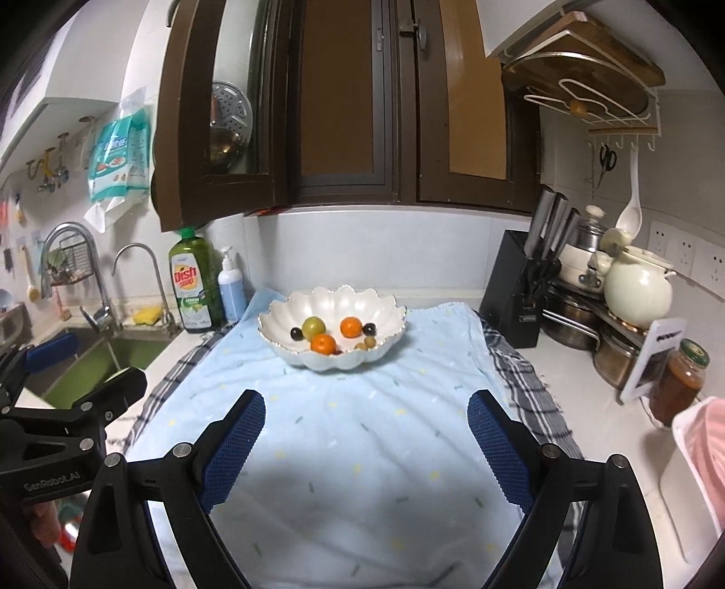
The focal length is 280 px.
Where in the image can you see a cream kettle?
[636,289]

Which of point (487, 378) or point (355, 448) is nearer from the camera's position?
point (355, 448)

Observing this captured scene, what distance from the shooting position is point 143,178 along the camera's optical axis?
1.652 ft

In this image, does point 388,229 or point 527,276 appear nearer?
point 527,276

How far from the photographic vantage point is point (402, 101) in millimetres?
534

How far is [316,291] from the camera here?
0.64m

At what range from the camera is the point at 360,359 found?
0.43 meters

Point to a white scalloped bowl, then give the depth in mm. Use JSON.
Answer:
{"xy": [333, 299], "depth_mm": 646}

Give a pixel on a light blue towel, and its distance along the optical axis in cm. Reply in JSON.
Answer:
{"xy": [362, 453], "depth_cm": 31.6}

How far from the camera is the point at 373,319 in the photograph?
602mm

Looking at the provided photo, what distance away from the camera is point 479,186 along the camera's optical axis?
2.059 feet

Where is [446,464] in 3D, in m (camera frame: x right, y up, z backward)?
(0.096, -0.185, -0.293)

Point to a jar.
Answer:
[679,384]

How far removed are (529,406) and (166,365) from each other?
680 millimetres

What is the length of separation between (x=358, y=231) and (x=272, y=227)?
201 millimetres

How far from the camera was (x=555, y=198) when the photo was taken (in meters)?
0.36

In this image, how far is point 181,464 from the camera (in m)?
0.06

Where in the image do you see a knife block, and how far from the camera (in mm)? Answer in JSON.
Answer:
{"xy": [520, 289], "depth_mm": 483}

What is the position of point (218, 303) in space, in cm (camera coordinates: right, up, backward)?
(-35.1, 2.0, -59.5)

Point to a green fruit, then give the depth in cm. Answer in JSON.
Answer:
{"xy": [313, 327], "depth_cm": 52.8}

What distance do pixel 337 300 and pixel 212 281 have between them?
0.30 m

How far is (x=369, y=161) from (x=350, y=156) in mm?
53
